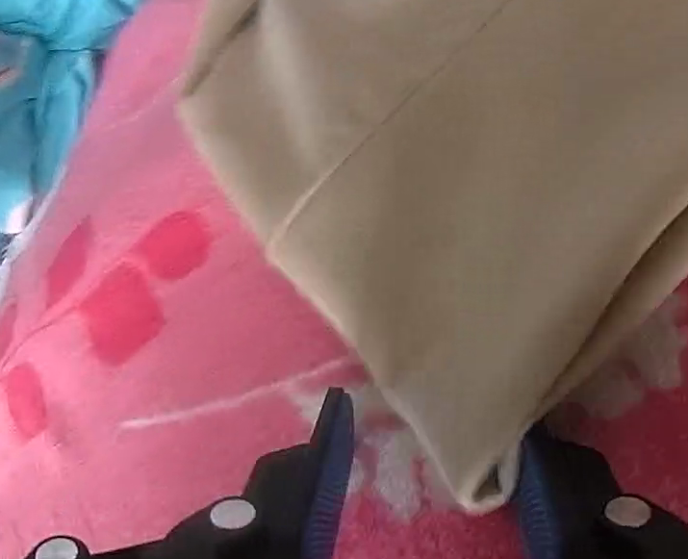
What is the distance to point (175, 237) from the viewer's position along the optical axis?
0.739ft

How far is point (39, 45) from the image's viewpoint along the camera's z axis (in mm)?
444

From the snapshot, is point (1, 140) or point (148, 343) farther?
point (1, 140)

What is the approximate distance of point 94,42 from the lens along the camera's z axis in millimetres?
469

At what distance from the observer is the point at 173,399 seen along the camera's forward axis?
189 millimetres

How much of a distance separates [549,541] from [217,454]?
0.369 feet

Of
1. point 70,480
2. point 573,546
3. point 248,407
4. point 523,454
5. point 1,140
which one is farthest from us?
point 1,140

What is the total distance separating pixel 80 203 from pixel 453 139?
26.5cm

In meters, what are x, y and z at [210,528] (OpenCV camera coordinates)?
(-0.020, 0.036, 0.079)

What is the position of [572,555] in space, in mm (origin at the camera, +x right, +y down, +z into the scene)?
(30, 38, 70)

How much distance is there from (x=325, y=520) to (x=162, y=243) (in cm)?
16.7

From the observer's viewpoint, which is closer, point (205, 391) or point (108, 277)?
point (205, 391)

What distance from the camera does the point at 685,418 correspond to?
0.095 metres

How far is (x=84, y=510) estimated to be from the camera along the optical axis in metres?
0.203

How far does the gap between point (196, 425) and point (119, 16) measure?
429mm

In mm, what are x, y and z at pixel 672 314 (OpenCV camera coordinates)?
(64, 7, 104)

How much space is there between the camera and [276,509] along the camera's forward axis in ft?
0.280

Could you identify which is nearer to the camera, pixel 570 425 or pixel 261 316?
pixel 570 425

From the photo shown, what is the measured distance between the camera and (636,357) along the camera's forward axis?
0.348 ft

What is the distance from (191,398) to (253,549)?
0.365ft

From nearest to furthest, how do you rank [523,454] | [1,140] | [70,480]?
[523,454] → [70,480] → [1,140]

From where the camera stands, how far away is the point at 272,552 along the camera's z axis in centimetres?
7.6

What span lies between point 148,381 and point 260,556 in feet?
0.458
